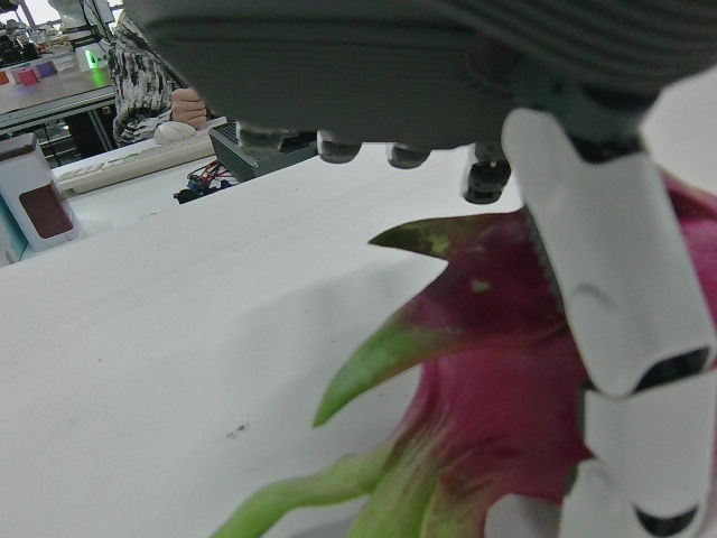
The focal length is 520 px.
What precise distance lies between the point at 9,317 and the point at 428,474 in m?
0.352

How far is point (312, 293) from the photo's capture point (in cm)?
32.7

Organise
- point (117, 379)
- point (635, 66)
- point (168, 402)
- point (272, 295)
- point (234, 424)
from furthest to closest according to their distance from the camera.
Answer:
point (272, 295) → point (117, 379) → point (168, 402) → point (234, 424) → point (635, 66)

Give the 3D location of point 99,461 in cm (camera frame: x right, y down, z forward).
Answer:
(-12.1, 9.0, 24.0)

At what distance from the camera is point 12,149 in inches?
25.05

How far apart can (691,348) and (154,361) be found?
282 millimetres

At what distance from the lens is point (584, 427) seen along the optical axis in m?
0.084

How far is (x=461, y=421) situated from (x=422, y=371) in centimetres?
2.0

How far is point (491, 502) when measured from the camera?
0.153 meters

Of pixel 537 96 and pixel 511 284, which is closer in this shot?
pixel 537 96

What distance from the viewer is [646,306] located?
7.2cm

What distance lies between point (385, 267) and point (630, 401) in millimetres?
263

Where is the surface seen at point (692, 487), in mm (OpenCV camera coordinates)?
(49, 33, 77)

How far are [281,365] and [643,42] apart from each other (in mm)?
237

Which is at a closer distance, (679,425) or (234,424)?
(679,425)

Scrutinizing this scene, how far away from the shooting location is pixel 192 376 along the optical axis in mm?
280

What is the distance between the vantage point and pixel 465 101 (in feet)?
0.279

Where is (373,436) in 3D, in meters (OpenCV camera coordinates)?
(0.006, 0.073, 0.223)

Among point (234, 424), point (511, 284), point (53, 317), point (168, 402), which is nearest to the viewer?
point (511, 284)

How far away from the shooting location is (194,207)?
48.6 cm

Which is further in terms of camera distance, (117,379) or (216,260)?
(216,260)

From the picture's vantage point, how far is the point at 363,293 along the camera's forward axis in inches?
12.45

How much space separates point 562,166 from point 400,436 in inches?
4.56
